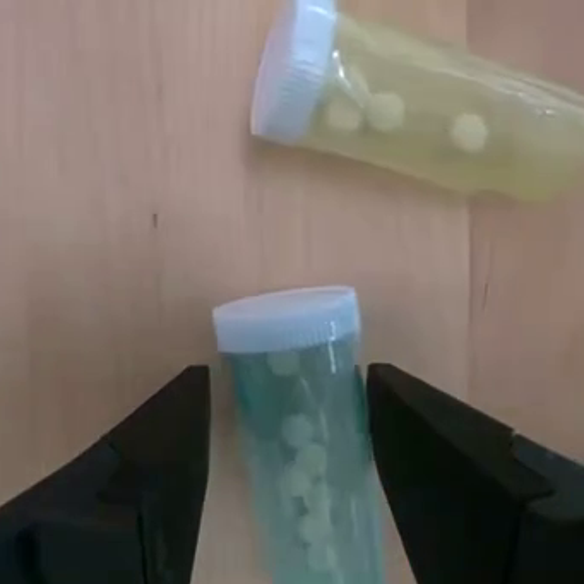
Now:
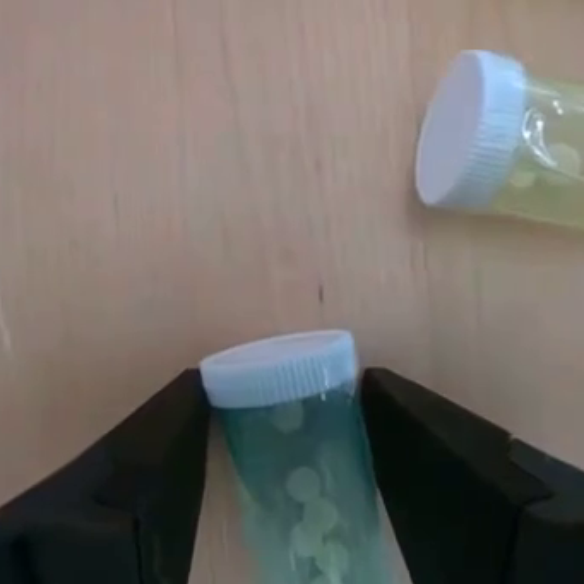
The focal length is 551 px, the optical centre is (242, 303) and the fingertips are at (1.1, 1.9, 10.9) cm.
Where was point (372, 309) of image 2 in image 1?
[209, 241]
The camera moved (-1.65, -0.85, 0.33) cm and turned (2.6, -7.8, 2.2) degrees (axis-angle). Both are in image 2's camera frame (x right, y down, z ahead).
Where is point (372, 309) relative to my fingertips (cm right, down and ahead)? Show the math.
Match in image 1: (209, 241)
Lens distortion: small
With the camera's turn undone = (209, 241) rotated by (-2.6, 7.8, -2.2) degrees = (282, 266)
Disparity in x = 282 - 372 = -90 px
Pixels from centre = 282 - 242 = 40 px
Depth = (focal length * move right - pixels from centre * move ahead) / disparity = (551 * (-1.65) - 40 * 0.33) / (-90) = (-909.15 - 13.2) / (-90) = -922.35 / (-90) = 10.2 cm
Right of the camera = (x - centre x) * depth / focal length = (372 - 242) * 10.2 / 551 = 2.4 cm
Down from the camera = (y - centre y) * depth / focal length = (309 - 303) * 10.2 / 551 = 0.1 cm
Offset = (right, down, depth) - fingertips = (2.4, 0.1, 10.2) - (1.1, 1.9, 10.9) = (1.3, -1.8, -0.7) cm
Between the fingers? no
